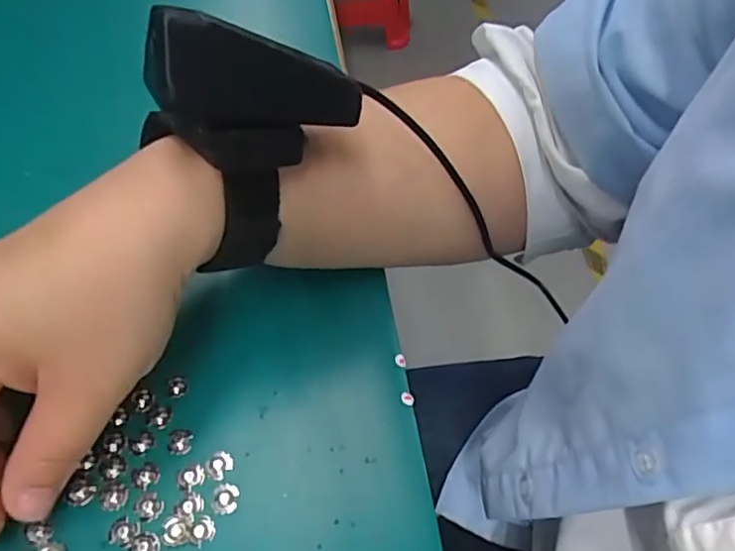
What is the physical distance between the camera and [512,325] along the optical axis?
20.77 inches

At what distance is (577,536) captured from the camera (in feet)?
0.814

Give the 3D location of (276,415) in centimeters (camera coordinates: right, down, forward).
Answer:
(-3.7, 5.7, 24.3)

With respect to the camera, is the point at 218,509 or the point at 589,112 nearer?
the point at 218,509

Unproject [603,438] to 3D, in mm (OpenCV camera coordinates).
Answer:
(90, 62, 227)

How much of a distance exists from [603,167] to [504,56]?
0.253 ft

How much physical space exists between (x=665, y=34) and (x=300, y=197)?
0.515ft

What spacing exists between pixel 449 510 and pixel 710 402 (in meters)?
0.297

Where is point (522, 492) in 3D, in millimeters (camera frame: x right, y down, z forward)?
(73, 102, 279)

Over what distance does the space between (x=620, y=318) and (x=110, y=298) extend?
180 mm

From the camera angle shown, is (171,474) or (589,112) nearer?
(171,474)

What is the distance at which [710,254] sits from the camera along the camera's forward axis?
7.06 inches

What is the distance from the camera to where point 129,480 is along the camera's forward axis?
8.96 inches

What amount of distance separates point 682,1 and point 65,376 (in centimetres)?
25.6

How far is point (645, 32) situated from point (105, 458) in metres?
0.272

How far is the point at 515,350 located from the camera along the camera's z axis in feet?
1.743

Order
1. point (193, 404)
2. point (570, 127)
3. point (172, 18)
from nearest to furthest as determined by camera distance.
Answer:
1. point (172, 18)
2. point (193, 404)
3. point (570, 127)

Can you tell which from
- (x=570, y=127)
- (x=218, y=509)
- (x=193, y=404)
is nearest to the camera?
(x=218, y=509)

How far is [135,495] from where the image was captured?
224 millimetres

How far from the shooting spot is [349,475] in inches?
9.08

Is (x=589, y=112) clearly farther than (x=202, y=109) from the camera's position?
Yes

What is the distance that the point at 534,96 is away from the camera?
10.97 inches

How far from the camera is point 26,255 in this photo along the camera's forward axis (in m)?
0.184
